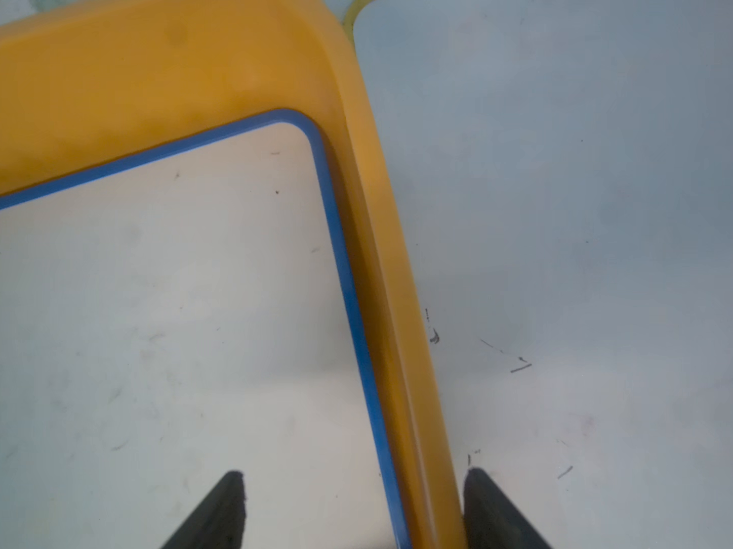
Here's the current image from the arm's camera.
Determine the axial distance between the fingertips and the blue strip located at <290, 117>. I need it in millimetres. Around 123 millimetres
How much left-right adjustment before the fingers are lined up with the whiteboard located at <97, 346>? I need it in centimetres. 12.3 centimetres to the left
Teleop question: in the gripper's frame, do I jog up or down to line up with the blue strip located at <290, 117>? Up
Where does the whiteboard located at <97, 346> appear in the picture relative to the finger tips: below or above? Above
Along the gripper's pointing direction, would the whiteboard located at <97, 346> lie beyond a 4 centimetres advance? Yes
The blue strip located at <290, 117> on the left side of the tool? Yes
